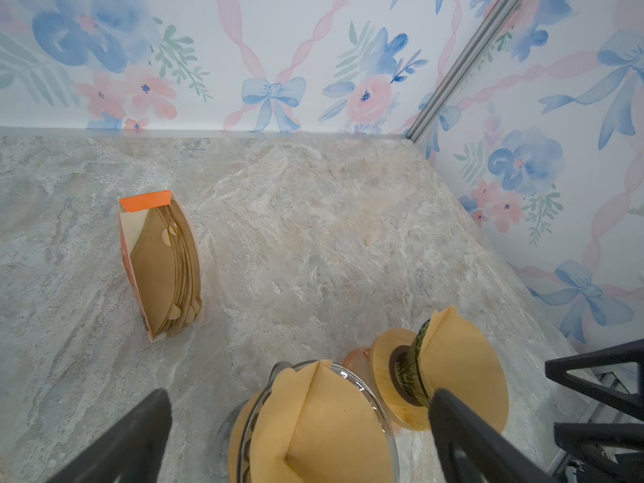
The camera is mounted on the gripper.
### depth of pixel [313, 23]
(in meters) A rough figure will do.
Around 0.51 m.

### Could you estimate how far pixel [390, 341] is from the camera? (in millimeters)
Its depth is about 322 mm.

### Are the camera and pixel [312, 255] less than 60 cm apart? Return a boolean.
True

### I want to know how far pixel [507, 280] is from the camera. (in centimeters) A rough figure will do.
67 cm from the camera.

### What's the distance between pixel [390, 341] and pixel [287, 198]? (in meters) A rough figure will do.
That's roughly 0.31 m.

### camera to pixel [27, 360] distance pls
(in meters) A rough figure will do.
I'd estimate 0.25 m.

